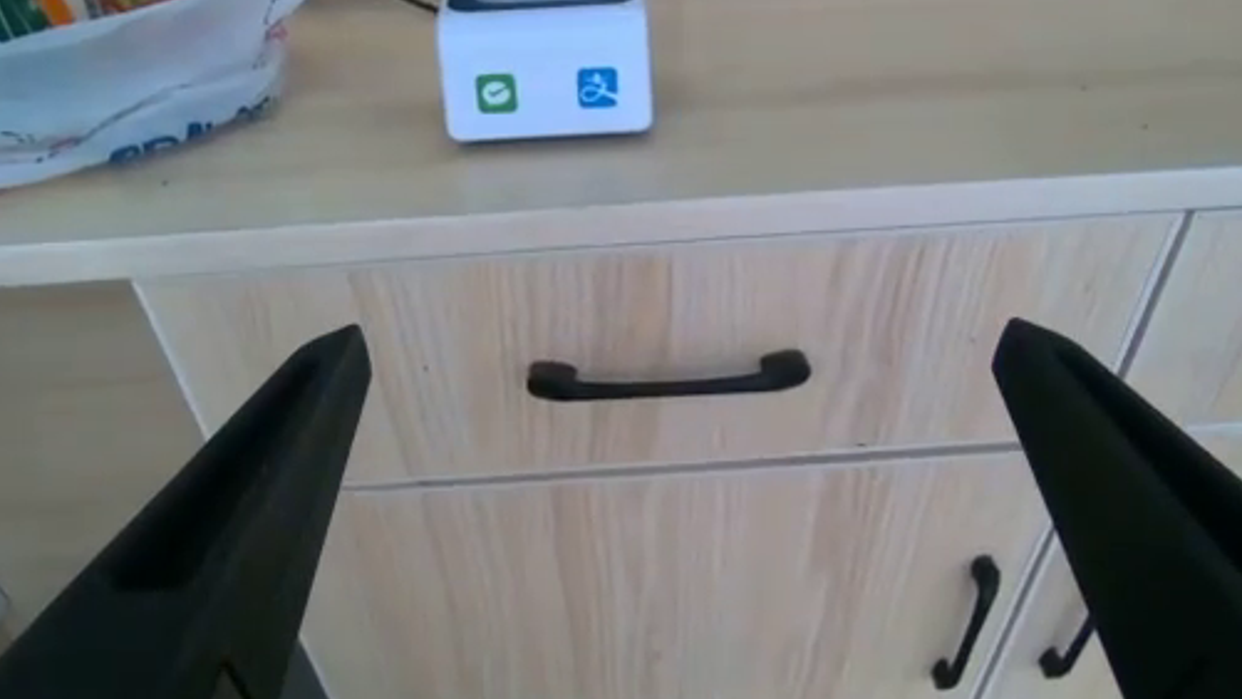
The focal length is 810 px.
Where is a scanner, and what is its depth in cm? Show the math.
Location: (546, 40)
Opposite edges: (436, 41), (647, 32)
Apparent span = sqrt((647 - 436)^2 + (41 - 32)^2) = 211 px
True span: about 9.2 cm
Depth = focal length * true span / apparent span = 810 * 9.2 / 211 = 35.3 cm
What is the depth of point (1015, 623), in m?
0.559
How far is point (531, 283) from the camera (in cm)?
35.2
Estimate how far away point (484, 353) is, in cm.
37.4
